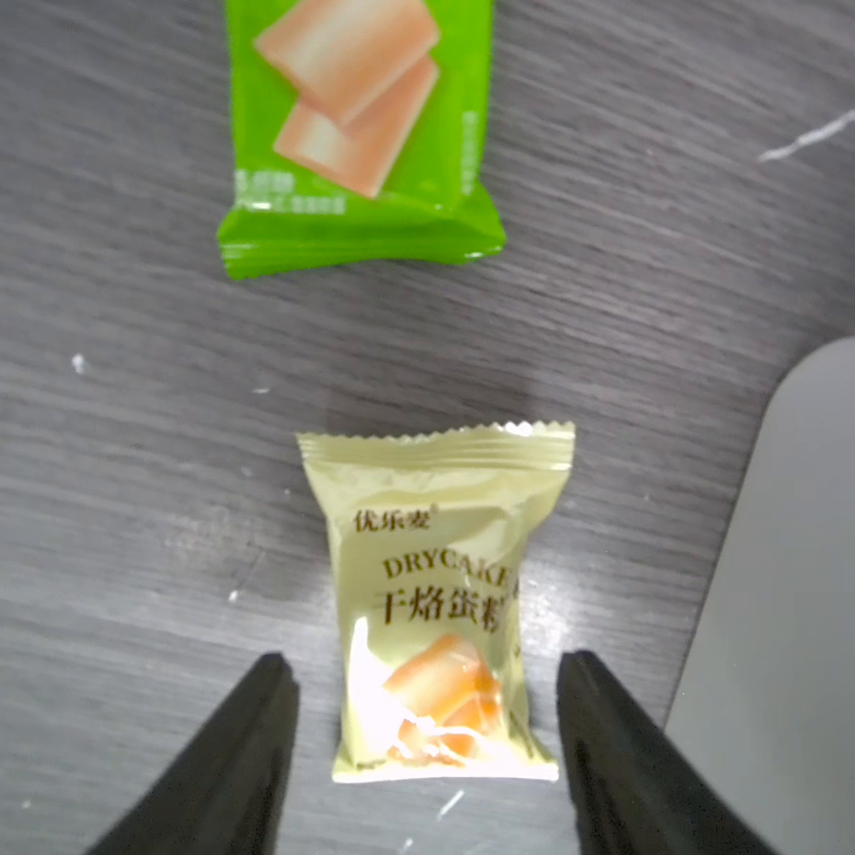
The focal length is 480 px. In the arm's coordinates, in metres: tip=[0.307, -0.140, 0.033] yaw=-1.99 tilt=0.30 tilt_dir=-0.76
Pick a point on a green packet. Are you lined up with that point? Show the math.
Green packet: pixel (357, 131)
Going straight down, the gripper lands at: (407, 660)
Offset right in the picture ≈ -0.008 m
Offset up in the picture ≈ 0.097 m
Picture right, in the arm's axes = (cos(yaw), sin(yaw)) = (cos(-1.99), sin(-1.99)) = (-0.407, -0.913)
Picture up, in the arm's axes = (-sin(yaw), cos(yaw)) = (0.913, -0.407)
Move = offset right * picture right + offset up * picture up = -0.008 * (-0.407, -0.913) + 0.097 * (0.913, -0.407) = (0.092, -0.032) m
Goal = tip + move = (0.307, -0.140) + (0.092, -0.032) = (0.399, -0.172) m
Length of the move = sqrt(0.092^2 + (-0.032)^2) = 0.097 m
Lined up (within 0.02 m)? 0.097 >= 0.02, so no
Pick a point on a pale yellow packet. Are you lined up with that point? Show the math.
Pale yellow packet: pixel (432, 591)
Going straight down, the gripper lands at: (407, 660)
Offset right in the picture ≈ 0.006 m
Offset up in the picture ≈ 0.015 m
Picture right, in the arm's axes = (cos(yaw), sin(yaw)) = (cos(-1.99), sin(-1.99)) = (-0.407, -0.913)
Picture up, in the arm's axes = (-sin(yaw), cos(yaw)) = (0.913, -0.407)
Move = offset right * picture right + offset up * picture up = 0.006 * (-0.407, -0.913) + 0.015 * (0.913, -0.407) = (0.011, -0.012) m
Goal = tip + move = (0.307, -0.140) + (0.011, -0.012) = (0.318, -0.152) m
Length of the move = sqrt(0.011^2 + (-0.012)^2) = 0.016 m
Lined up (within 0.02 m)? 0.016 < 0.02, so yes
